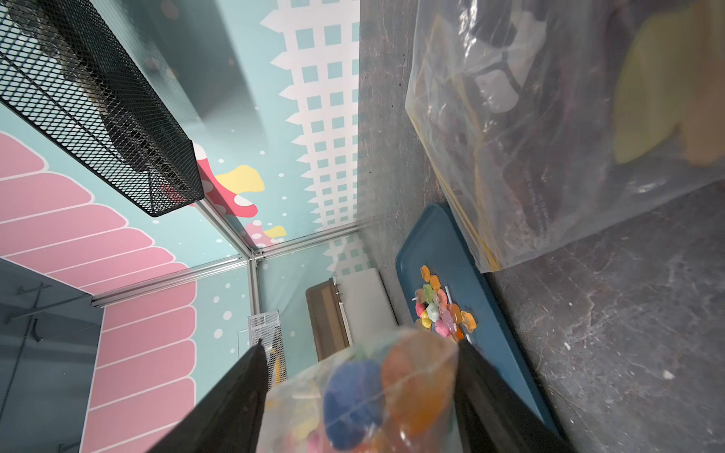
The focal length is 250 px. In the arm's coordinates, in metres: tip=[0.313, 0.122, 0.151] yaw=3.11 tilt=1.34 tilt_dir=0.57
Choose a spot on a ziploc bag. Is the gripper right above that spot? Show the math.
Ziploc bag: pixel (565, 102)
Spot straight below the gripper: (416, 344)
Offset right in the picture: about -0.083 m, ignoring height (the point only appears right of the landing spot because of the viewpoint)
Offset up in the picture: about 0.017 m
Picture right, in the arm's axes = (cos(yaw), sin(yaw)) = (cos(3.11), sin(3.11)) = (-1.000, 0.032)
Picture up, in the arm's axes = (-sin(yaw), cos(yaw)) = (-0.032, -1.000)
Move = offset right * picture right + offset up * picture up = -0.083 * (-1.000, 0.032) + 0.017 * (-0.032, -1.000) = (0.082, -0.020) m
New position = tip + move = (0.313, 0.122) + (0.082, -0.020) = (0.395, 0.102) m
Length of the move = sqrt(0.082^2 + (-0.020)^2) = 0.084 m
Lined up (within 0.02 m)? 0.084 >= 0.02, so no
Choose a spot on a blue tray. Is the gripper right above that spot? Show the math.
Blue tray: pixel (434, 246)
Spot straight below the gripper: (416, 344)
Offset right in the picture: about -0.102 m, ignoring height (the point only appears right of the landing spot because of the viewpoint)
Offset up in the picture: about -0.196 m, ignoring height (the point only appears above the landing spot because of the viewpoint)
Picture right, in the arm's axes = (cos(yaw), sin(yaw)) = (cos(3.11), sin(3.11)) = (-1.000, 0.032)
Picture up, in the arm's axes = (-sin(yaw), cos(yaw)) = (-0.032, -1.000)
Move = offset right * picture right + offset up * picture up = -0.102 * (-1.000, 0.032) + (-0.196) * (-0.032, -1.000) = (0.108, 0.193) m
New position = tip + move = (0.313, 0.122) + (0.108, 0.193) = (0.421, 0.315) m
Length of the move = sqrt(0.108^2 + 0.193^2) = 0.221 m
Lined up (within 0.02 m)? 0.221 >= 0.02, so no
